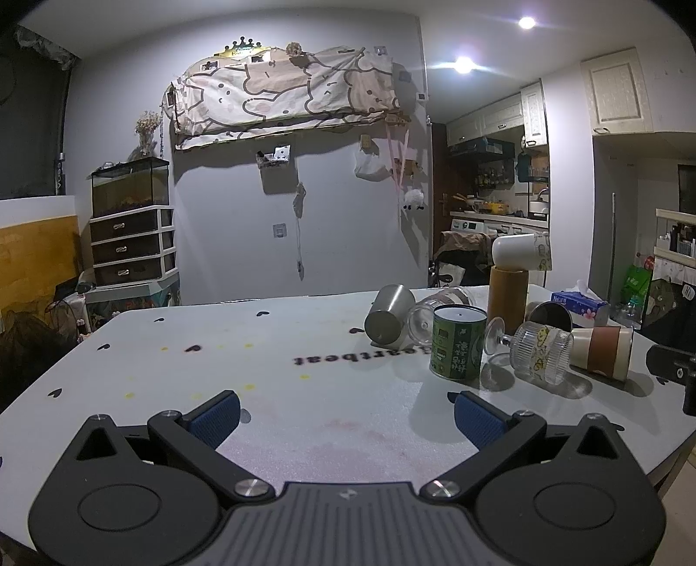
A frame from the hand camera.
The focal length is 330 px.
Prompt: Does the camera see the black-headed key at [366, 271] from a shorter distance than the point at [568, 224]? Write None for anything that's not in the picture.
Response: None

Prompt: Locate the white table with one point. Write None for anything that's not in the picture.
Response: [225, 348]

